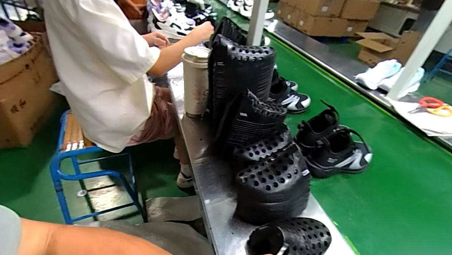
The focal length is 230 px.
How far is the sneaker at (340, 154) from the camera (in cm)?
58.8
